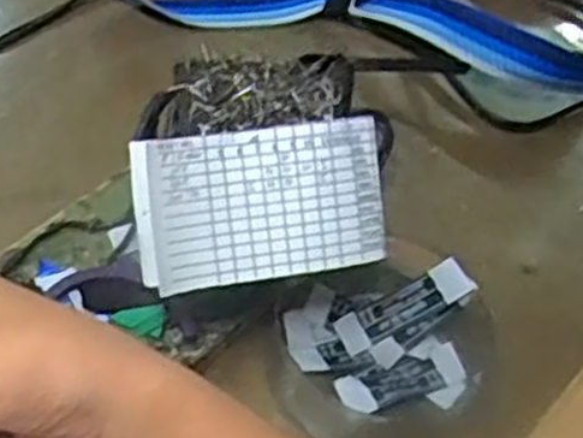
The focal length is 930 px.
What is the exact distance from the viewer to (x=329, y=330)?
44.6 centimetres

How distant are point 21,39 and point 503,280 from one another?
32.2cm

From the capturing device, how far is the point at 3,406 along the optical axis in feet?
0.932

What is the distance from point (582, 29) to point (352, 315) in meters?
0.337

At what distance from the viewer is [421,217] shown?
52.5cm

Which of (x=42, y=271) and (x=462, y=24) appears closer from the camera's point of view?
(x=42, y=271)

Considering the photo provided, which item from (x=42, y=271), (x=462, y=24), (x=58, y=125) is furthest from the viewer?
(x=462, y=24)

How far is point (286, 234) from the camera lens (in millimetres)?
383

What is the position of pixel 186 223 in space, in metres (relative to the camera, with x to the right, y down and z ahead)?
(-0.041, 0.002, 0.366)

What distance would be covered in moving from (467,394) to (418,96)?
21.2 centimetres

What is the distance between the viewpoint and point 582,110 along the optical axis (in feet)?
1.968

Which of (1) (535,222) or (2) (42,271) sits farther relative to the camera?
(1) (535,222)

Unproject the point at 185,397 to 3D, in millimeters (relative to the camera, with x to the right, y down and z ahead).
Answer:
(-34, 58, 298)

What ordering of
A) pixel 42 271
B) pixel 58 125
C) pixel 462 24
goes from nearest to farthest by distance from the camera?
pixel 42 271
pixel 58 125
pixel 462 24

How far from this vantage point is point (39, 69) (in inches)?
21.73

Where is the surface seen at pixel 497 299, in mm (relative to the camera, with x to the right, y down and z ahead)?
(106, 42, 498)

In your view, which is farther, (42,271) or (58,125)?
(58,125)

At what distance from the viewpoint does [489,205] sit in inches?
21.37

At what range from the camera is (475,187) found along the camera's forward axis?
548mm

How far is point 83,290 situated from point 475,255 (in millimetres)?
218

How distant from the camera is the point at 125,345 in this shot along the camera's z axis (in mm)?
303

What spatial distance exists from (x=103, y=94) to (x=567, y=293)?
0.286 m

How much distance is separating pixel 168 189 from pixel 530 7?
1.385 feet
